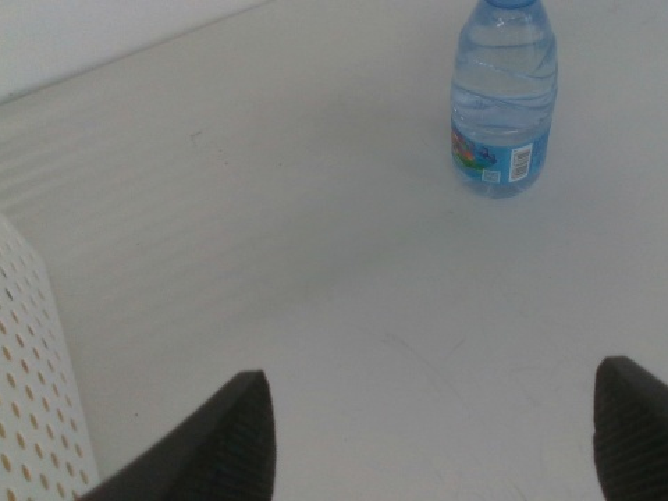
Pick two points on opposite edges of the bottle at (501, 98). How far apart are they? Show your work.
Real size: about 6.1 cm
Opposite edges: (450, 98), (555, 98)
Size in pixels = 555 - 450 = 105 px
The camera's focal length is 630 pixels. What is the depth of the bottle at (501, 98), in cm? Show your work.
Distance = focal length * real size / size in pixels = 630 * 6.1 / 105 = 36.6 cm
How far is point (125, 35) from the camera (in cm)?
51.2
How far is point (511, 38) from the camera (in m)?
0.321
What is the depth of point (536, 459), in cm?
33.8
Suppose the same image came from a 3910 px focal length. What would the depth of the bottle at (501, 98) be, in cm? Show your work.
Distance = focal length * real size / size in pixels = 3910 * 6.1 / 105 = 227.2 cm
